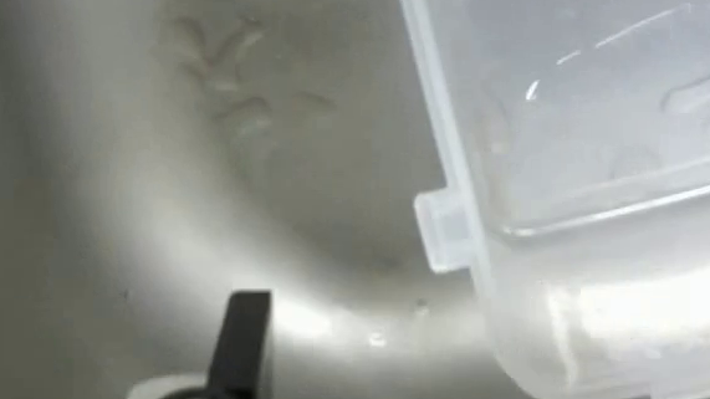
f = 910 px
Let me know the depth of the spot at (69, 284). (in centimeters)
It's about 22.9 centimeters away.
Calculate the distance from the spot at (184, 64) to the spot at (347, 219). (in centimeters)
6.3 centimeters
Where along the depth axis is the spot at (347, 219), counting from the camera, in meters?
Its depth is about 0.260 meters.
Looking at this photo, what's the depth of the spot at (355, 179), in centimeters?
The depth is 25.7 centimeters.
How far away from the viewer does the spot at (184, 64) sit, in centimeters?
Estimated at 24.0 centimeters.
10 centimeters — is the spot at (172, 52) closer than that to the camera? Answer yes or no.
no
